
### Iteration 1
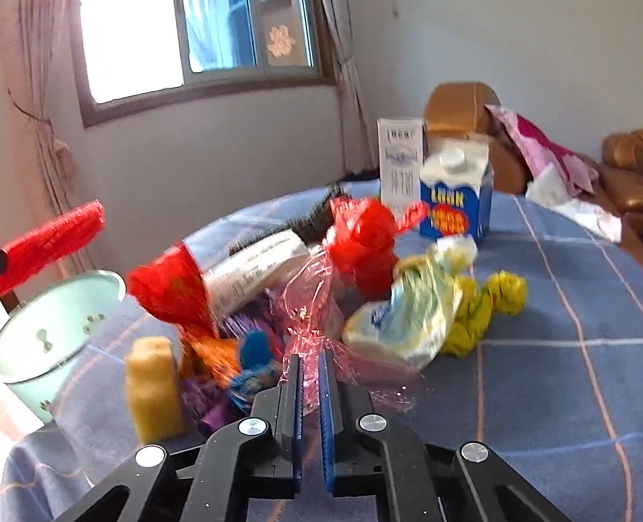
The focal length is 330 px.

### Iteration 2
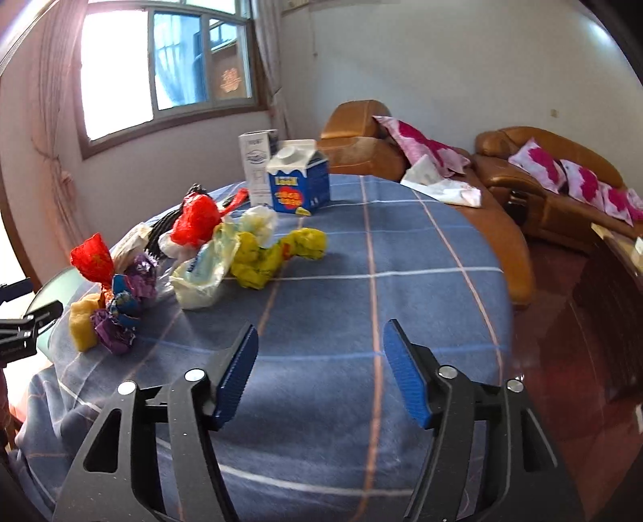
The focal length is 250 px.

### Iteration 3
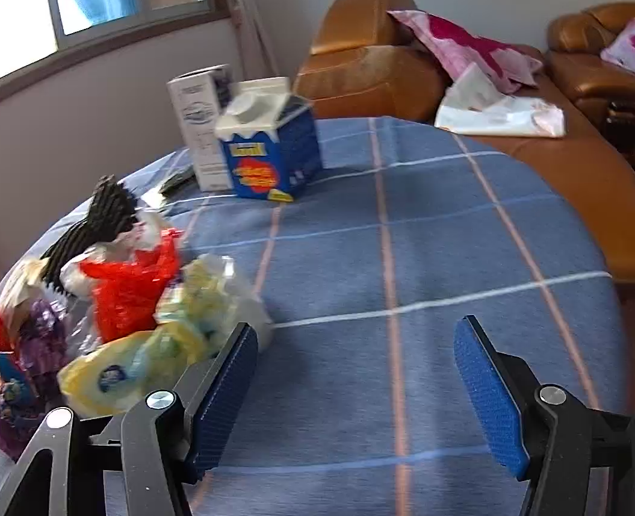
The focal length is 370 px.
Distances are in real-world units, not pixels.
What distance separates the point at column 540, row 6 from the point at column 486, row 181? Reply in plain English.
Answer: Measured in 3D, the distance from the point at column 540, row 6 to the point at column 486, row 181 is 238.9 centimetres.
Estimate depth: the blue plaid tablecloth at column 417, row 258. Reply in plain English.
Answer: In this image, the depth of the blue plaid tablecloth at column 417, row 258 is roughly 24.1 centimetres.
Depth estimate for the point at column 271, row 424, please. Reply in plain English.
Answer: In camera coordinates, the point at column 271, row 424 has a depth of 17.0 centimetres.
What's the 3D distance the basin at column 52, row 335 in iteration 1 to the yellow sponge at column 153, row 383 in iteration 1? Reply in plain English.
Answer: Taking depth into account, the basin at column 52, row 335 in iteration 1 and the yellow sponge at column 153, row 383 in iteration 1 are 38.3 centimetres apart.
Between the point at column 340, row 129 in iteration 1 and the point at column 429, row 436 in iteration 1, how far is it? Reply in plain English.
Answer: Going straight from the point at column 429, row 436 in iteration 1 to the point at column 340, row 129 in iteration 1 covers 258.2 centimetres.
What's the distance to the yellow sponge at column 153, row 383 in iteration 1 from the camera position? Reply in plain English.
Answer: In camera coordinates, the yellow sponge at column 153, row 383 in iteration 1 has a depth of 16.0 centimetres.
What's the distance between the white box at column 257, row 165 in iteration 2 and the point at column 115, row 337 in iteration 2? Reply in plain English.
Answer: The Euclidean distance from the white box at column 257, row 165 in iteration 2 to the point at column 115, row 337 in iteration 2 measures 33.0 centimetres.
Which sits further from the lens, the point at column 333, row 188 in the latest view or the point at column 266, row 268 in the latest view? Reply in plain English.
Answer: Of the point at column 266, row 268 in the latest view and the point at column 333, row 188 in the latest view, the more remote from the camera is the point at column 333, row 188 in the latest view.
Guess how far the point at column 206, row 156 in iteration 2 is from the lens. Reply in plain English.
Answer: The point at column 206, row 156 in iteration 2 has a depth from the camera of 162.9 centimetres.
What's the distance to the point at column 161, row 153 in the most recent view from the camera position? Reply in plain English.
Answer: The camera sees the point at column 161, row 153 in the most recent view at a depth of 178.7 centimetres.
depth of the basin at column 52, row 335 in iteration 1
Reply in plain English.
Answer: The camera sees the basin at column 52, row 335 in iteration 1 at a depth of 37.3 centimetres.
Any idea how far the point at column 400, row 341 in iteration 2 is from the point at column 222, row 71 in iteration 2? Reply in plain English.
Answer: Straight-line distance, the point at column 400, row 341 in iteration 2 to the point at column 222, row 71 in iteration 2: 246.8 centimetres.
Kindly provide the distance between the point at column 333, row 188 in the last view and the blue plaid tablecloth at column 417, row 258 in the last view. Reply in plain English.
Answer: Going straight from the point at column 333, row 188 in the last view to the blue plaid tablecloth at column 417, row 258 in the last view covers 13.2 centimetres.
